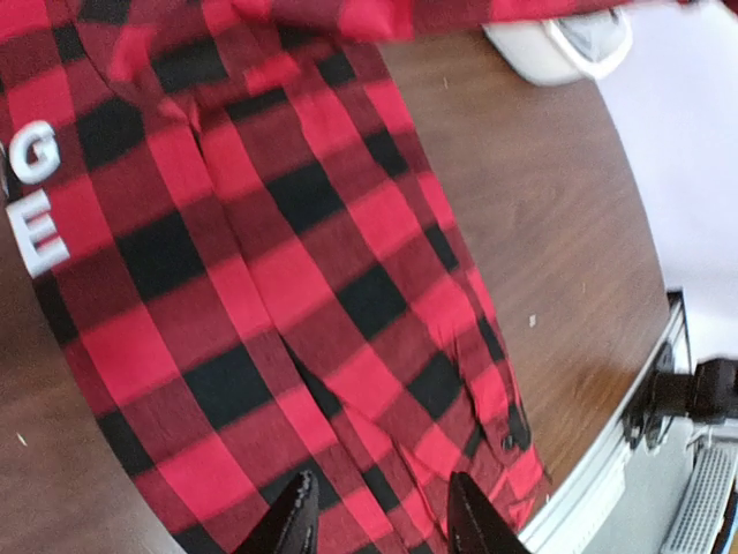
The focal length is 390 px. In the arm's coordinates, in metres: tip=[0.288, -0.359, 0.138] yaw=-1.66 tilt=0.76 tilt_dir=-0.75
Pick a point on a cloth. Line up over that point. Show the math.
Cloth: at (268, 308)
Going straight down, the gripper lands at: (268, 412)
Gap right in the image ≈ -0.003 m
Gap up in the image ≈ 0.058 m
Image right, in the arm's axes = (cos(yaw), sin(yaw)) = (cos(-1.66), sin(-1.66)) = (-0.089, -0.996)
Image up, in the arm's axes = (-sin(yaw), cos(yaw)) = (0.996, -0.089)
Move = gap right × image right + gap up × image up = -0.003 × (-0.089, -0.996) + 0.058 × (0.996, -0.089) = (0.058, -0.002) m
Goal = tip + move = (0.288, -0.359) + (0.058, -0.002) = (0.346, -0.361) m
Distance to move = √(0.058² + (-0.002)²) = 0.058 m
Lined up before moving (within 0.02 m)? 0.058 ≥ 0.02, so no
